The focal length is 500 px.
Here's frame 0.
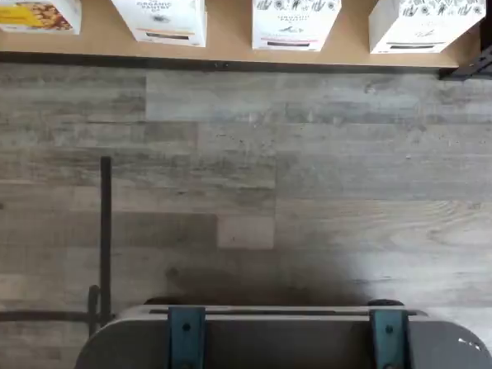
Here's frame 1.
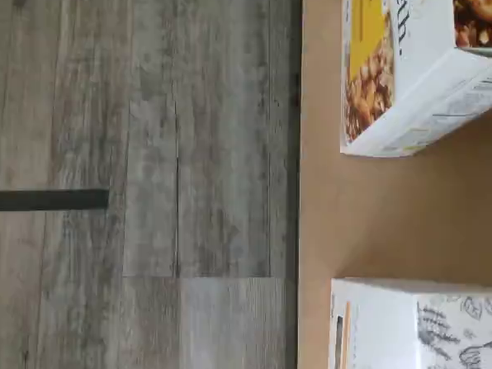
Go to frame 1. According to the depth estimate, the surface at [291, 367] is forty-four centimetres from the camera.
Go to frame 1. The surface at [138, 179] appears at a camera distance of forty-seven centimetres.
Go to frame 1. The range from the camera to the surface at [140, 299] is forty-five centimetres.
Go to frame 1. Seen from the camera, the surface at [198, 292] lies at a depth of forty-five centimetres.
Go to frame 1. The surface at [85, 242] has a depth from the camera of forty-six centimetres.
